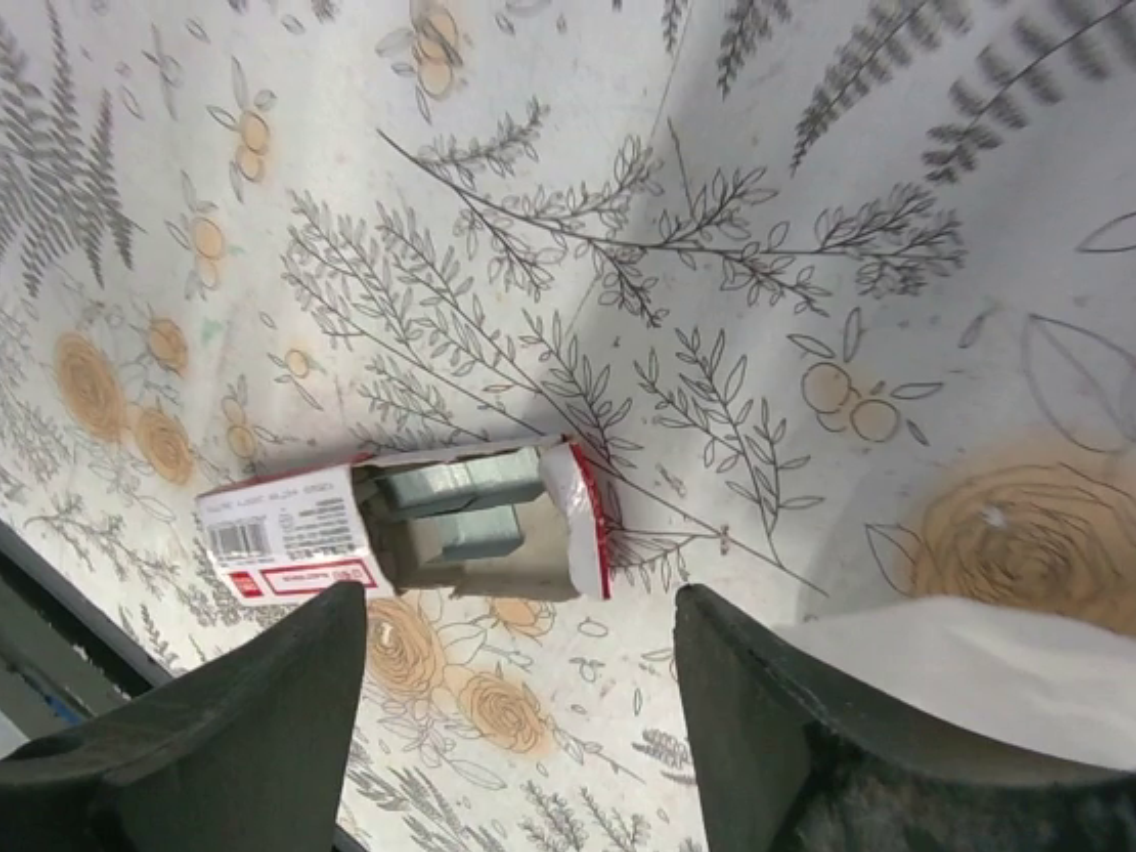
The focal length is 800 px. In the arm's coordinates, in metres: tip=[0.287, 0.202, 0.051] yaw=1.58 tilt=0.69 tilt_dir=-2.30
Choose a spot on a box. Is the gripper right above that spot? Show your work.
Box: pixel (500, 521)
Going straight down, the gripper lands at: (608, 525)
Error right in the image ≈ -0.033 m
Error up in the image ≈ -0.011 m
Image right, in the arm's axes = (cos(yaw), sin(yaw)) = (cos(1.58), sin(1.58)) = (-0.009, 1.000)
Image up, in the arm's axes = (-sin(yaw), cos(yaw)) = (-1.000, -0.009)
Move = error right × image right + error up × image up = -0.033 × (-0.009, 1.000) + (-0.011) × (-1.000, -0.009) = (0.011, -0.033) m
Target = tip + move = (0.287, 0.202) + (0.011, -0.033) = (0.298, 0.169) m
Distance to move = √(0.011² + (-0.033)²) = 0.035 m
Lined up (within 0.02 m)? 0.035 ≥ 0.02, so no
